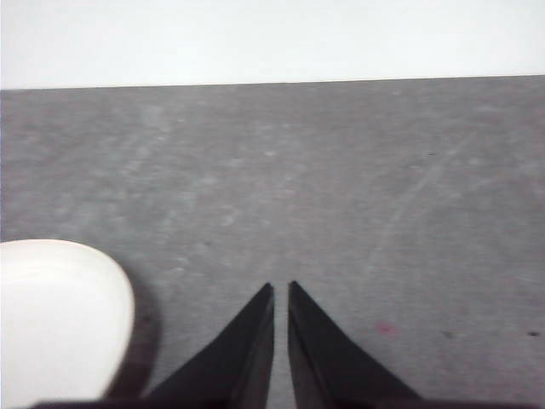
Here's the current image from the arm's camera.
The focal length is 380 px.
(1) Of the spot at [125, 68] and the plate at pixel [60, 319], which is a longer way from the camera?
Solution: spot at [125, 68]
(2) Of the spot at [337, 170] and the spot at [356, 393], which is a longer way from the camera?
Solution: spot at [337, 170]
(3) Of the spot at [156, 50] and the spot at [44, 134], which is a longer way from the camera?
Solution: spot at [156, 50]
(4) Of the spot at [238, 396] and the spot at [504, 116], which is a longer way from the camera?
Solution: spot at [504, 116]
(5) How far would I have to move to get from the spot at [504, 116] to the spot at [156, 50] in a straight line? I need it in millimetres.
Solution: 570
(6) Judging from the image, how far is the plate at pixel [60, 319] from the spot at [356, 393]? I need it in millimetres.
Solution: 256
